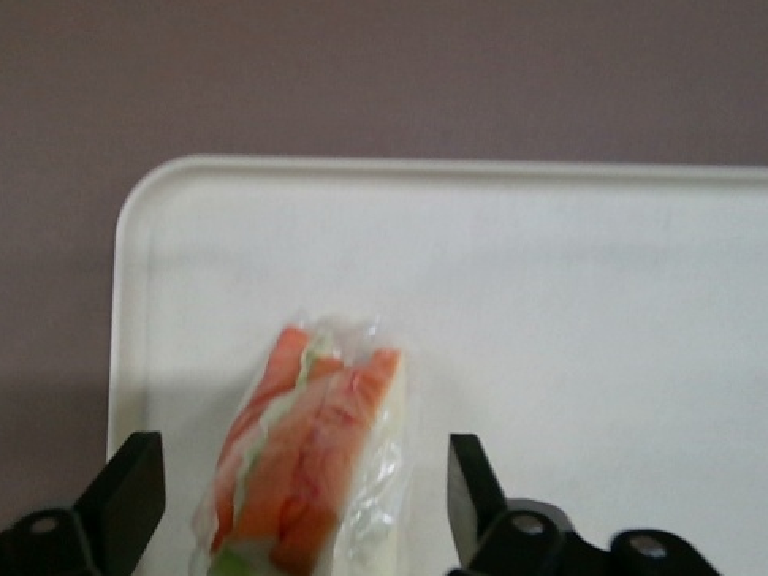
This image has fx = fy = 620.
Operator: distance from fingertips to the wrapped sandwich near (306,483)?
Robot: ~0.009 meters
